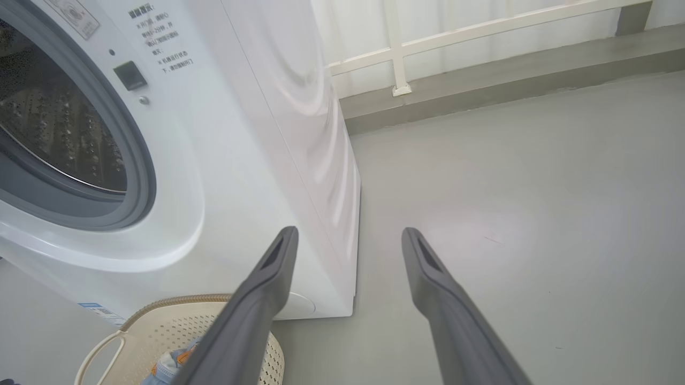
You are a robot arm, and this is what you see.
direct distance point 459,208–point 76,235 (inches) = 29.2
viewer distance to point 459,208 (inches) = 24.7
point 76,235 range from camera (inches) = 16.1
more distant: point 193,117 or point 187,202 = point 187,202
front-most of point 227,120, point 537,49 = point 227,120
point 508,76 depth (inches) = 36.1
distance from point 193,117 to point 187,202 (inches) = 5.4
